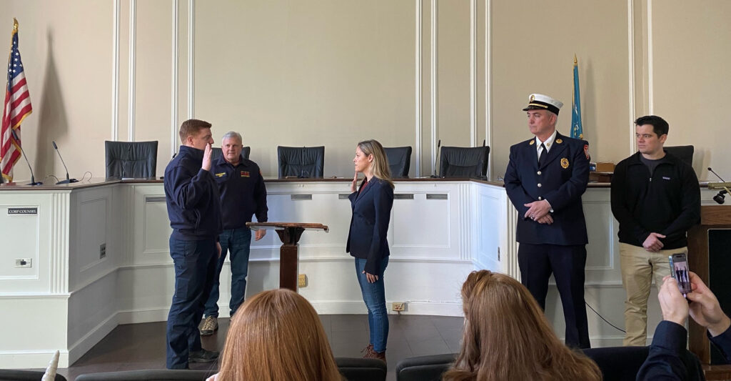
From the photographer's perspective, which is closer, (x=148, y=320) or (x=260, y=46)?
(x=148, y=320)

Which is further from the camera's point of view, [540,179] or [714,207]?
[540,179]

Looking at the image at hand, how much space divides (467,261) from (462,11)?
3.85 m

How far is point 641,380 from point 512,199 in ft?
7.32

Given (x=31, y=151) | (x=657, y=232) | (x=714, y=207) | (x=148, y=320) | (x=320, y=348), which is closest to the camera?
(x=320, y=348)

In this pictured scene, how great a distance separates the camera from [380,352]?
340cm

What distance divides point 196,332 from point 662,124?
10.2 ft

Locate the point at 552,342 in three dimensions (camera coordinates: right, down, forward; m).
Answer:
(0.40, 0.33, 1.18)

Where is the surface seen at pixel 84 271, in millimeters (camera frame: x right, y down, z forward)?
(-1938, 561, 3779)

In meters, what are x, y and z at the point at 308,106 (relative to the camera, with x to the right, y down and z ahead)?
(-0.75, -1.09, 7.13)

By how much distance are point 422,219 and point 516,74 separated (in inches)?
132

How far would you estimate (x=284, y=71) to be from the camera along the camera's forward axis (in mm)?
7090

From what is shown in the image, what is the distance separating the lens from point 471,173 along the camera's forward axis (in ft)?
20.3

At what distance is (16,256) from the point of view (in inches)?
137

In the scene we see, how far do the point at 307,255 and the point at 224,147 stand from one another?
1.19 m

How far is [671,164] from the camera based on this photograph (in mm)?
3178

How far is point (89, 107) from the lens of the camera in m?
6.91

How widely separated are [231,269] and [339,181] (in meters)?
1.17

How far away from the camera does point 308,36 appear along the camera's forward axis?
7090 millimetres

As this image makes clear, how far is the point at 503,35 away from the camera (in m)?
7.20

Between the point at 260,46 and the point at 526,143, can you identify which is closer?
the point at 526,143

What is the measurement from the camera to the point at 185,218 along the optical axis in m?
3.20

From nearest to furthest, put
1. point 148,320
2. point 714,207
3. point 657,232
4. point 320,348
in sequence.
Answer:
point 320,348, point 714,207, point 657,232, point 148,320
